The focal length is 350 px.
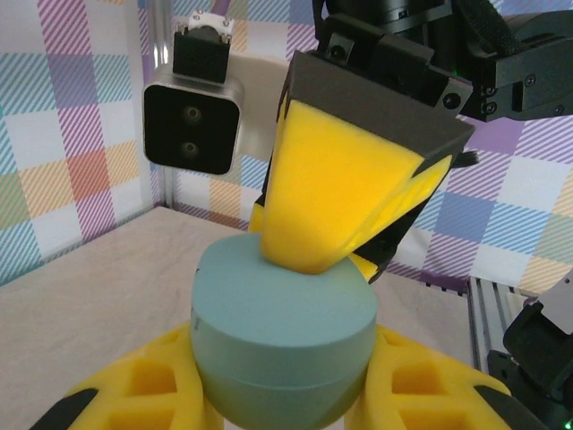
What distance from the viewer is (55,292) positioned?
0.557 metres

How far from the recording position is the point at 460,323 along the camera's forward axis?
0.575 metres

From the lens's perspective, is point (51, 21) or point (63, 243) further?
point (63, 243)

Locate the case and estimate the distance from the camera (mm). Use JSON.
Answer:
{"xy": [277, 305], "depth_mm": 66}

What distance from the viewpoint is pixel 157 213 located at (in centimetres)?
83.8

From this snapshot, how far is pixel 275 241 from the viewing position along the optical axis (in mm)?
80

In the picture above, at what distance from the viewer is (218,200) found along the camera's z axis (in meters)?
0.891

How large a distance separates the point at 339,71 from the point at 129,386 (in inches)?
3.68

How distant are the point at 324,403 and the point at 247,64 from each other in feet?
0.435

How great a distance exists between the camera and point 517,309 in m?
0.619

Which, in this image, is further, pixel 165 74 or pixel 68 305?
pixel 68 305

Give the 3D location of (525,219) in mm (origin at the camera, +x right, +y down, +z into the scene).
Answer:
(443, 5, 631)

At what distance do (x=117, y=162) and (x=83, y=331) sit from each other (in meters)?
0.396

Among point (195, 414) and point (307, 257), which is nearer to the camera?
point (195, 414)

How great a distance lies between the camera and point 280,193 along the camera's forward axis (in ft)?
0.263

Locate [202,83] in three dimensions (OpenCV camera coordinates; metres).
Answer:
(-0.033, -0.055, 0.146)

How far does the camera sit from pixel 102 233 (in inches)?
30.04

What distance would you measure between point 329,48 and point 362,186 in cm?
7.7
